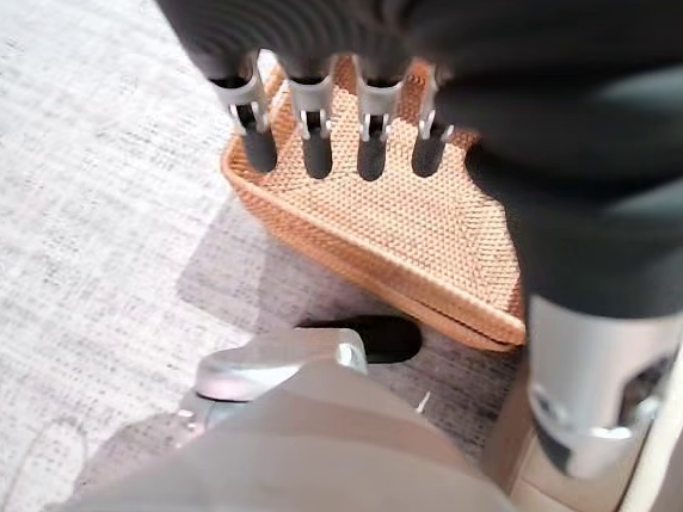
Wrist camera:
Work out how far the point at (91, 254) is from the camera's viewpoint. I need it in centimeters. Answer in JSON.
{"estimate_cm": 58.6}
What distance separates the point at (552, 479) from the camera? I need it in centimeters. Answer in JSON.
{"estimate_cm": 29.5}
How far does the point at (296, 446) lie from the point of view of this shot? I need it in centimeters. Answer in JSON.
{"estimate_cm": 14.6}
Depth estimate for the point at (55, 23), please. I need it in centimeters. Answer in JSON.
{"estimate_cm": 70.1}
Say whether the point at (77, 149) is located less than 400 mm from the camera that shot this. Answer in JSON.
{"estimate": false}
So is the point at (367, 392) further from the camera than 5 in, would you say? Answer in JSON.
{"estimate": true}
